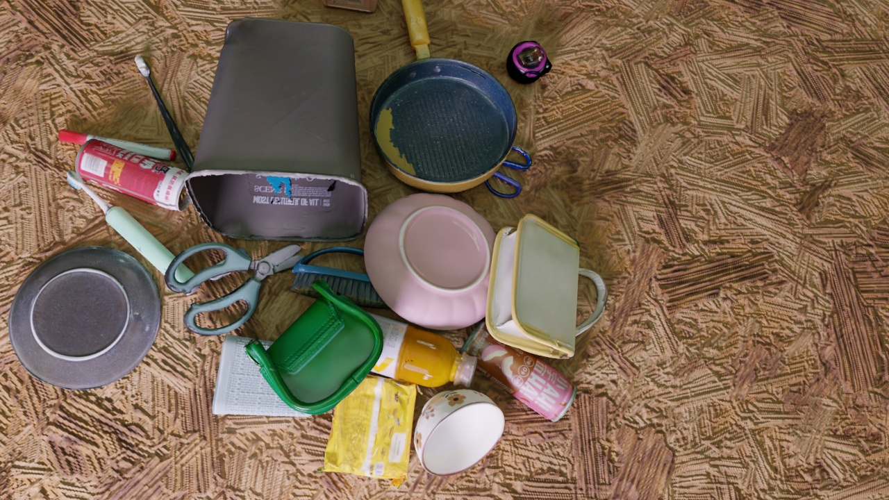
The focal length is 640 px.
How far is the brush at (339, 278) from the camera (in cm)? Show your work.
Edge pixels: (291, 288), (386, 305)
Physical size across the line of sight: about 12.3 cm
Apparent size = sqrt((386 - 291)^2 + (305 - 288)^2) = 97 px
Distance = focal length * physical size / apparent size = 640 * 12.3 / 97 = 81.2 cm
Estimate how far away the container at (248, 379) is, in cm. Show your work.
Edge pixels: (213, 414), (308, 414)
Physical size across the line of sight: about 11.3 cm
Apparent size = 308 - 213 = 95 px
Distance = focal length * physical size / apparent size = 640 * 11.3 / 95 = 76.1 cm
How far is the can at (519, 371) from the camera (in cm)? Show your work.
Edge pixels: (467, 338), (570, 406)
Physical size across the line of sight: about 15.6 cm
Apparent size = sqrt((570 - 467)^2 + (406 - 338)^2) = 123 px
Distance = focal length * physical size / apparent size = 640 * 15.6 / 123 = 81.2 cm
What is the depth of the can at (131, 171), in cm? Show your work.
Edge pixels: (76, 158), (189, 198)
Physical size across the line of sight: about 15.2 cm
Apparent size = sqrt((189 - 76)^2 + (198 - 158)^2) = 120 px
Distance = focal length * physical size / apparent size = 640 * 15.2 / 120 = 81.1 cm
